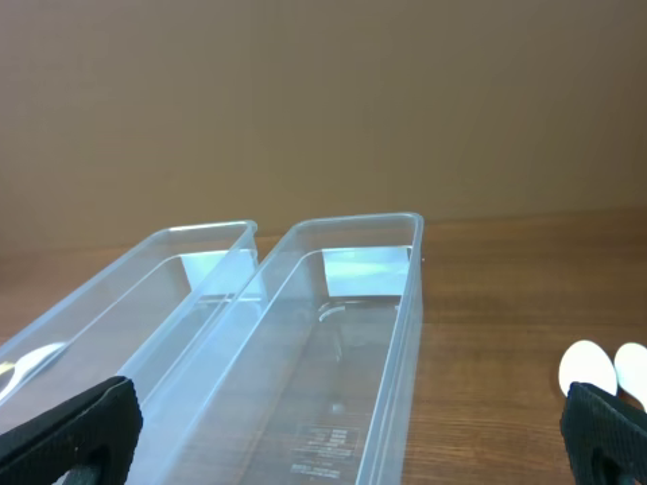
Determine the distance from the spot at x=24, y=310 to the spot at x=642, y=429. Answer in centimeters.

74 cm

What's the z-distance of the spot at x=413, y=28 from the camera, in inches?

20 in

